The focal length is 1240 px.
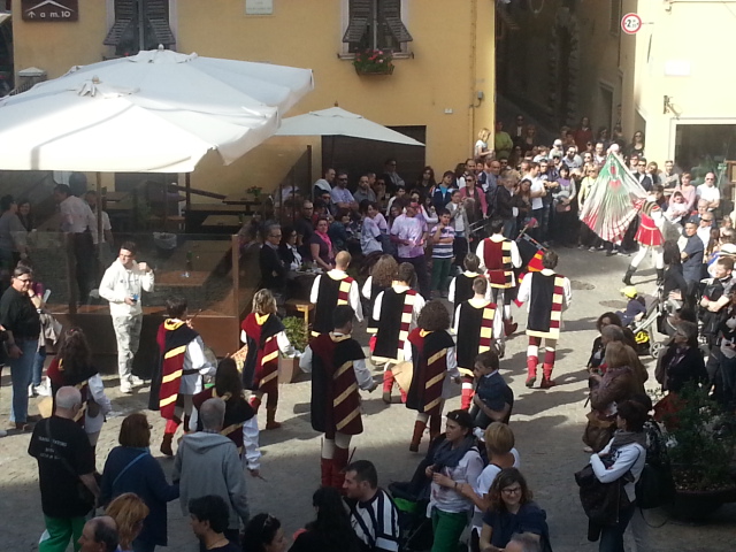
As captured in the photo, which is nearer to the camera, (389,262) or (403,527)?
(403,527)

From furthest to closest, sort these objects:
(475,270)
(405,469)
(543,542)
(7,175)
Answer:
(7,175), (475,270), (405,469), (543,542)

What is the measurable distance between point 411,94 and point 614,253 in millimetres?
4462

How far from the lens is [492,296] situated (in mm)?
14523

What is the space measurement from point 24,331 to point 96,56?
35.9 feet

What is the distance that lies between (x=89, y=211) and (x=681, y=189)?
31.9ft

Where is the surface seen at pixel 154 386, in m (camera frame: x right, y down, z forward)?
(-1.88, 0.98, 10.90)

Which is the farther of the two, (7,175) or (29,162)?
(7,175)

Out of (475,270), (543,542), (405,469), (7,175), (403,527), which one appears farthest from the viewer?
(7,175)

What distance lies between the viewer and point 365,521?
726 cm

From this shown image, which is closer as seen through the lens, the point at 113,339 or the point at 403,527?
the point at 403,527

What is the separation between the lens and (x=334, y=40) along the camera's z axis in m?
21.4

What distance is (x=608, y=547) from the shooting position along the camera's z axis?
8.18 m

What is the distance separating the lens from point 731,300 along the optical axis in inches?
462

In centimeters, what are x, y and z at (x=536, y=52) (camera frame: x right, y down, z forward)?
(440, -585, 3231)

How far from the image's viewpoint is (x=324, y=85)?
70.5 feet

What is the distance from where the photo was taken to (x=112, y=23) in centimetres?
2130

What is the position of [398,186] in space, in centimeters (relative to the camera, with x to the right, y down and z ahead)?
(50, -146, 2030)

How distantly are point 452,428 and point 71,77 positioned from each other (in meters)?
8.12

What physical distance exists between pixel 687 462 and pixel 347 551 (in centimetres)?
396

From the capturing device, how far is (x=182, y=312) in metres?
10.8

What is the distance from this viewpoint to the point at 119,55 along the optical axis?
21.4 metres

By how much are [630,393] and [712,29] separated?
14.7 meters
